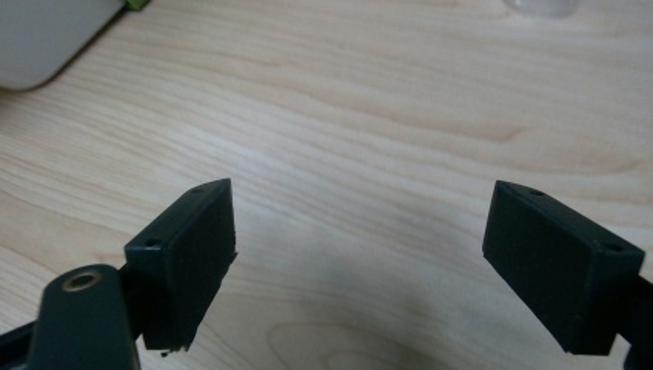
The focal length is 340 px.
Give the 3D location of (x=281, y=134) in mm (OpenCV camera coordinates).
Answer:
(-22, -25, 166)

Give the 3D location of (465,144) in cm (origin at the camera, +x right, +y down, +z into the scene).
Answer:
(6.7, -1.9, 16.1)

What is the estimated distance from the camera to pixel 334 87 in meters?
0.182

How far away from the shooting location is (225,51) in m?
0.199

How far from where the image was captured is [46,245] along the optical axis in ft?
0.456

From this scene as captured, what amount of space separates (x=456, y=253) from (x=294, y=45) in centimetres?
14.8

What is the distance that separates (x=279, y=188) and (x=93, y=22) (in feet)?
0.533

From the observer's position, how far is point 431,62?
0.191 meters

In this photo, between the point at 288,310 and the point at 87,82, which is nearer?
the point at 288,310

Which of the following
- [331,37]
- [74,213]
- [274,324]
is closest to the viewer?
[274,324]

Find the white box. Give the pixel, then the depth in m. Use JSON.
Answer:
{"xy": [46, 39], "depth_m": 0.179}

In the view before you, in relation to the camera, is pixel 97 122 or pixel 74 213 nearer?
pixel 74 213

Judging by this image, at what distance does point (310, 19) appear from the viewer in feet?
0.702

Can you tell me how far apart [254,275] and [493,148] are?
4.85 inches

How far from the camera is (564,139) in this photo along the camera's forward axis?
0.528ft

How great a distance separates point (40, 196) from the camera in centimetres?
15.1

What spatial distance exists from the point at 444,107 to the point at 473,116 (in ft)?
0.050

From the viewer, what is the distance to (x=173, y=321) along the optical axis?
0.220ft
